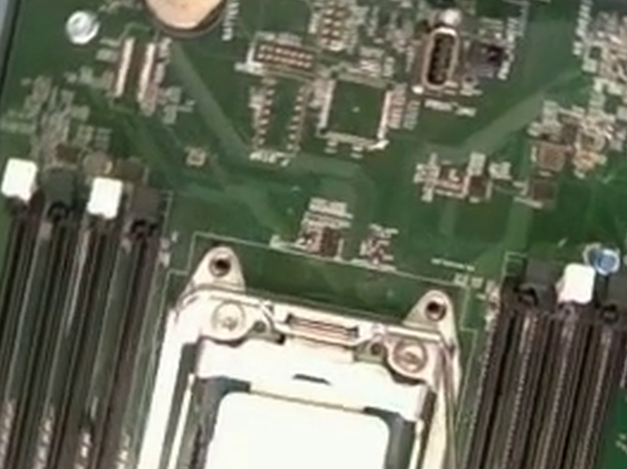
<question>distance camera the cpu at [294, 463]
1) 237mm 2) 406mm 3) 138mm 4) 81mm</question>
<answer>1</answer>
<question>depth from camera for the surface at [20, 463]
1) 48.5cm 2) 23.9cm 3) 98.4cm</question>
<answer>2</answer>
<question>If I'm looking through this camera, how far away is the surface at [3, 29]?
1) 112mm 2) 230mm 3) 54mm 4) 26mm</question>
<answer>2</answer>
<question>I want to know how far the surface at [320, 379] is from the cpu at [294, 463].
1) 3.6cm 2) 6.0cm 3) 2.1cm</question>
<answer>3</answer>
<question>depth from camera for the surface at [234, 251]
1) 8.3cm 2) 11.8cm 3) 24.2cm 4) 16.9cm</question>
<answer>3</answer>
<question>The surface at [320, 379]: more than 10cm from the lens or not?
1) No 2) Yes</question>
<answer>2</answer>
